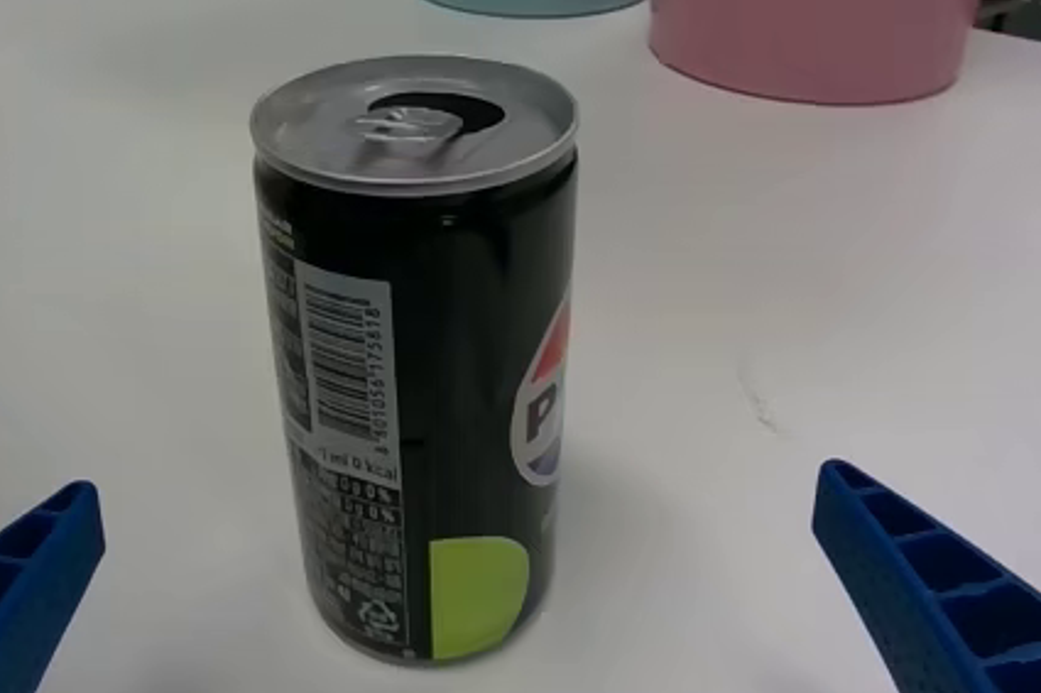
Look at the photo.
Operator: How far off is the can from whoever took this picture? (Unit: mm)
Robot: Estimated at 146 mm.
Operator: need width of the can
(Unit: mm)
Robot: It measures about 50 mm.
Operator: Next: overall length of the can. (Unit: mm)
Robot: 113 mm.
